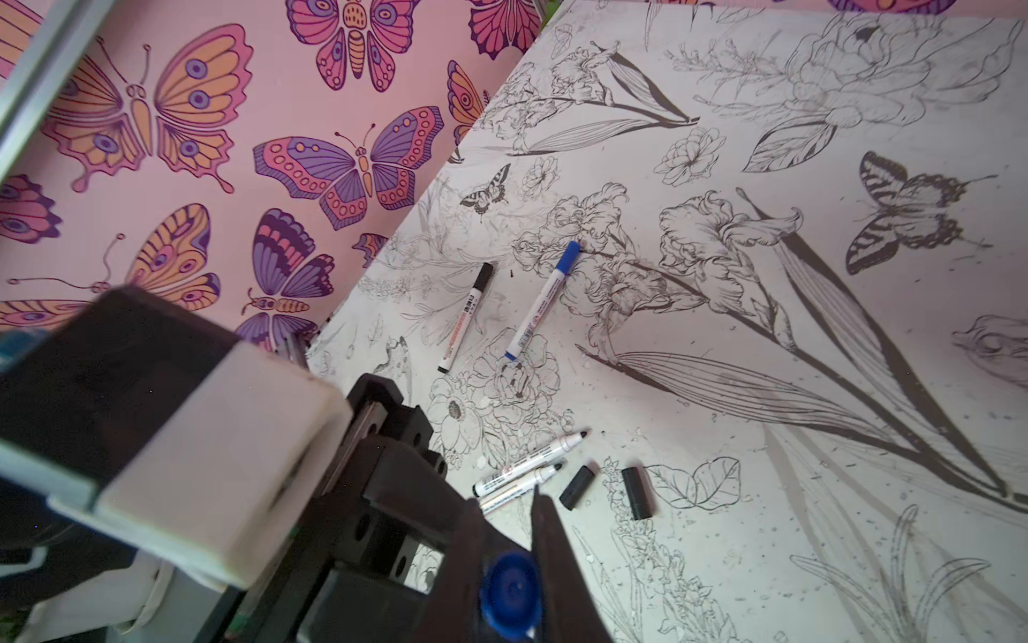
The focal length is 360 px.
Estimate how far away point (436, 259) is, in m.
0.528
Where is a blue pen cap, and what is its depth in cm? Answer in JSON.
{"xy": [508, 593], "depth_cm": 7.1}
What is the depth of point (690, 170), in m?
0.357
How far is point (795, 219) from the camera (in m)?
0.292
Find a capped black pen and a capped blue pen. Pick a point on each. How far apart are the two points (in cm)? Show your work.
Capped black pen: pixel (463, 318), depth ≈ 43.9 cm
Capped blue pen: pixel (541, 300), depth ≈ 38.5 cm
Gap in the image plane ≈ 9.0 cm
Depth gap = 43.9 − 38.5 = 5.4 cm
Distance = √(gap in the image plane² + depth gap²) = √(9.0² + 5.4²) = 10.5 cm
